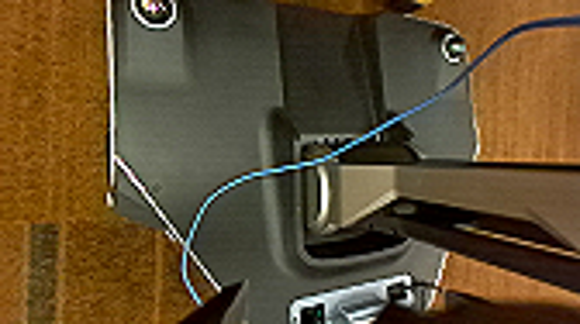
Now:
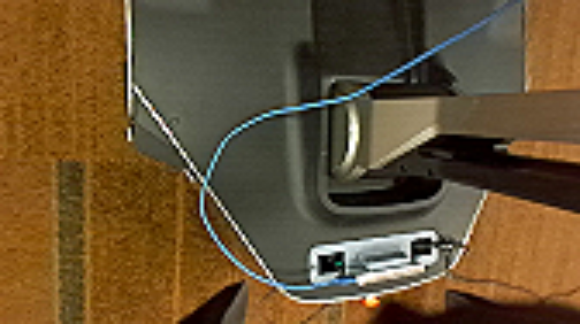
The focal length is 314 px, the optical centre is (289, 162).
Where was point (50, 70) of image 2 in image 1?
[25, 134]
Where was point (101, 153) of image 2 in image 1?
[77, 213]
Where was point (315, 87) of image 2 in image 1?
[288, 148]
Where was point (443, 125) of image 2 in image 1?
[401, 190]
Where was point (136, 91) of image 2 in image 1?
[119, 163]
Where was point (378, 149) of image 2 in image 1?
[347, 210]
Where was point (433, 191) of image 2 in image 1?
[402, 237]
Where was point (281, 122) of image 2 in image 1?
[259, 183]
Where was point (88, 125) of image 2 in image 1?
[64, 187]
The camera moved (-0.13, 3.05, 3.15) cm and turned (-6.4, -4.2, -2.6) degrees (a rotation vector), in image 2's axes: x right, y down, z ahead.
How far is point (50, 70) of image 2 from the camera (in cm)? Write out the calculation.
Same point in image 1: (25, 134)
Lens distortion: small
Without the rotation = (25, 134) rotated by (6.4, 4.2, 2.6) degrees = (60, 90)
Parallax in y = 90 - 70 = 20 px
Pixels from centre = 90 - 162 = -72 px
Depth = (focal length · move down - pixels from centre · move ahead) / parallax = (314 · 3.05 - (-72) · 3.15) / 20 = (957.7 - (-226.8)) / 20 = 1184.5 / 20 = 59.2 cm
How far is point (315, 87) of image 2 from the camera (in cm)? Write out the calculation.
Same point in image 1: (288, 148)
Lens distortion: small
Without the rotation = (288, 148) rotated by (6.4, 4.2, 2.6) degrees = (313, 113)
Parallax in y = 113 - 87 = 26 px
Pixels from centre = 113 - 162 = -49 px
Depth = (focal length · move down - pixels from centre · move ahead) / parallax = (314 · 3.05 - (-49) · 3.15) / 26 = (957.7 - (-154.35)) / 26 = 1112.05 / 26 = 42.8 cm
